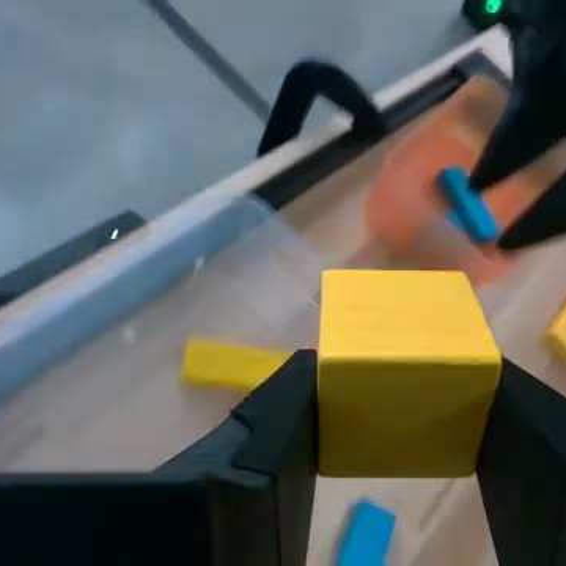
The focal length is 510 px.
<question>Does the yellow cube seen at [406, 365] measure wider than 0.01 m across? (yes/no)</question>
<answer>yes</answer>
<question>What depth does the camera see the yellow cube seen at [406, 365] at, in m?</question>
<answer>0.083 m</answer>
